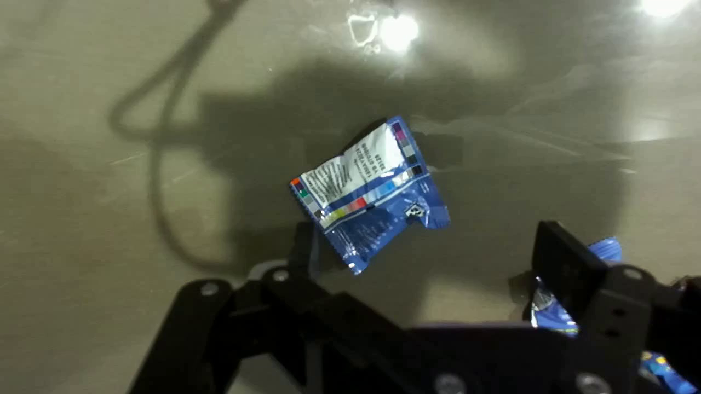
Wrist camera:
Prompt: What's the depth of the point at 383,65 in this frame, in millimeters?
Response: Looks like 234 mm.

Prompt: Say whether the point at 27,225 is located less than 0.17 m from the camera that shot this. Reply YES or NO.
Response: NO

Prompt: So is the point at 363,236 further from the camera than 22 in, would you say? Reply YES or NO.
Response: NO

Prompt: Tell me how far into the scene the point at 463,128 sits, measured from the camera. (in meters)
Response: The depth is 0.243 m.

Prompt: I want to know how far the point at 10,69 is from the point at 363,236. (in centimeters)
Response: It comes to 23.0 cm.

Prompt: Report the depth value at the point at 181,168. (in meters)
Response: Estimated at 0.252 m.

